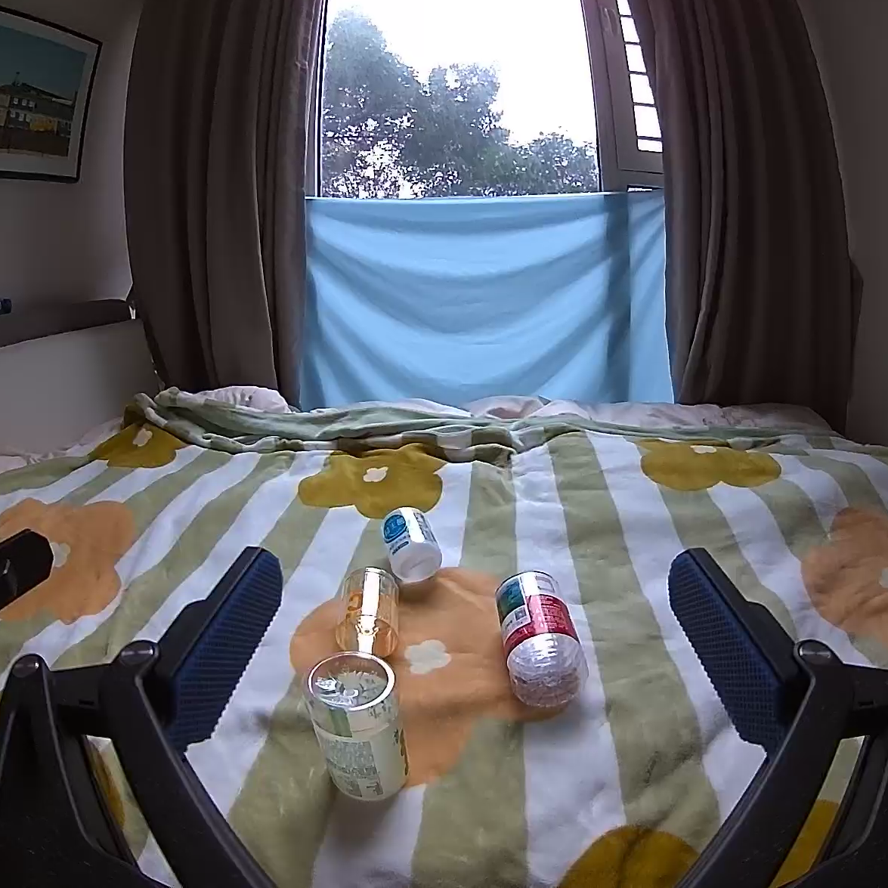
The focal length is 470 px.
the big blanket located at (x=620, y=508) z distance from camera	610 millimeters.
the blue label located at (x=411, y=543) real-world length	93 millimeters.
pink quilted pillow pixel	Not in this picture.
pixel of the small amber cup	(x=369, y=611)
blue cloth (x, y)	(x=487, y=299)
